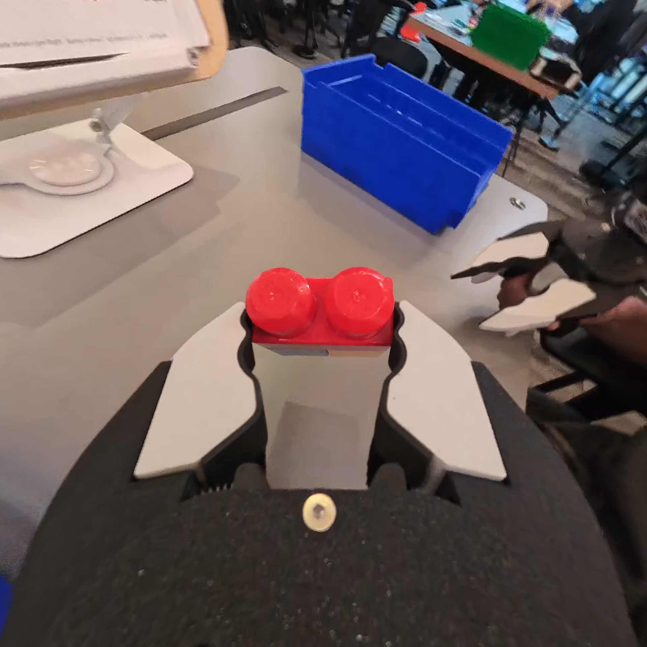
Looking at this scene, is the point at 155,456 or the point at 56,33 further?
the point at 56,33

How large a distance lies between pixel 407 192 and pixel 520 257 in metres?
0.20

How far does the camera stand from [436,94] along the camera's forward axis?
0.46 meters

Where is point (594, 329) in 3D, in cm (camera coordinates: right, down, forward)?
(33.9, 0.7, 33.9)

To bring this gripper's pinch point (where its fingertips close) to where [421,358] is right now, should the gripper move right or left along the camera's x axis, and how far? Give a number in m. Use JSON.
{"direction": "right", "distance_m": 0.034}

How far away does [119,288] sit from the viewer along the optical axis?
25.7 centimetres

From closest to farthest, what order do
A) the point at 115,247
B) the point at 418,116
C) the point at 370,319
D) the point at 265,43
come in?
the point at 370,319 → the point at 115,247 → the point at 418,116 → the point at 265,43

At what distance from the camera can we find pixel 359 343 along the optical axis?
4.50 inches

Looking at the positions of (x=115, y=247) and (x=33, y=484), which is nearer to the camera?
(x=33, y=484)

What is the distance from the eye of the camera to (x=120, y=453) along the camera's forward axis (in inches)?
2.45

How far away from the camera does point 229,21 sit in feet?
7.99

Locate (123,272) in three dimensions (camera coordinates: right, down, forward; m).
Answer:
(-0.196, -0.050, 0.266)

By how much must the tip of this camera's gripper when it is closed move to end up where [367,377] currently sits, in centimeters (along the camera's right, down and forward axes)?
(4.5, 6.3, 12.8)

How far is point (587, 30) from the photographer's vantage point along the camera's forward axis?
2.44 meters

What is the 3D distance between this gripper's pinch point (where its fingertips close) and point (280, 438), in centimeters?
13.6

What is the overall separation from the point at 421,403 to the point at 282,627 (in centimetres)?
5.3

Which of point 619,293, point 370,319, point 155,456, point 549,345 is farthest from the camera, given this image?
point 549,345

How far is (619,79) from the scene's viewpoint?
155.91 inches

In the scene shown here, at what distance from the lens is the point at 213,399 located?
0.08 meters

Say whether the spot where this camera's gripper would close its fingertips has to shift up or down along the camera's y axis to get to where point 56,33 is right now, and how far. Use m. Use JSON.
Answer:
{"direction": "up", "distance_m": 0.188}

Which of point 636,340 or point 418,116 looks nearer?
point 636,340

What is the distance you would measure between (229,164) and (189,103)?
0.17 metres

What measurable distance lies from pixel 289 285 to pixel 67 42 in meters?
0.26

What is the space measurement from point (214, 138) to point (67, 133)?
0.579 feet

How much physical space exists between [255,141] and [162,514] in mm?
514

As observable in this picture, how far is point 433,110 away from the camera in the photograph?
474mm

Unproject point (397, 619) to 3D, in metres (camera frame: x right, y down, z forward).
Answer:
(0.010, 0.041, 0.038)
